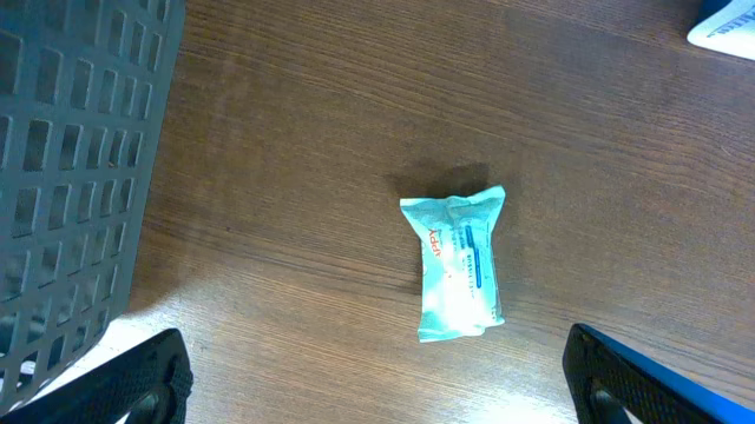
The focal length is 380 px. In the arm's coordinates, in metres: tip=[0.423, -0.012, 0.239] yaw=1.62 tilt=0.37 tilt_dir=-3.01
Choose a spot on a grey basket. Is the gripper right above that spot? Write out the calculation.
Grey basket: pixel (87, 48)
Spot straight below the gripper: (387, 226)
Gap right in the picture: about -0.174 m
Gap up in the picture: about 0.117 m
Picture right, in the arm's axes = (cos(yaw), sin(yaw)) = (cos(1.62), sin(1.62)) = (-0.049, 0.999)
Picture up, in the arm's axes = (-sin(yaw), cos(yaw)) = (-0.999, -0.049)
Move = gap right * picture right + gap up * picture up = -0.174 * (-0.049, 0.999) + 0.117 * (-0.999, -0.049) = (-0.108, -0.180) m
Target = tip + move = (0.423, -0.012) + (-0.108, -0.180) = (0.315, -0.192) m
Length of the move = sqrt((-0.108)^2 + (-0.180)^2) = 0.210 m
Lined up (within 0.02 m)? 0.210 >= 0.02, so no
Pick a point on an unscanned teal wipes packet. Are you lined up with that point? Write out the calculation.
Unscanned teal wipes packet: pixel (452, 222)
Spot straight below the gripper: (387, 226)
Gap right in the picture: about 0.052 m
Gap up in the picture: about 0.007 m
Picture right, in the arm's axes = (cos(yaw), sin(yaw)) = (cos(1.62), sin(1.62)) = (-0.049, 0.999)
Picture up, in the arm's axes = (-sin(yaw), cos(yaw)) = (-0.999, -0.049)
Move = gap right * picture right + gap up * picture up = 0.052 * (-0.049, 0.999) + 0.007 * (-0.999, -0.049) = (-0.010, 0.052) m
Target = tip + move = (0.423, -0.012) + (-0.010, 0.052) = (0.413, 0.040) m
Length of the move = sqrt((-0.010)^2 + 0.052^2) = 0.053 m
Lined up (within 0.02 m)? 0.053 >= 0.02, so no
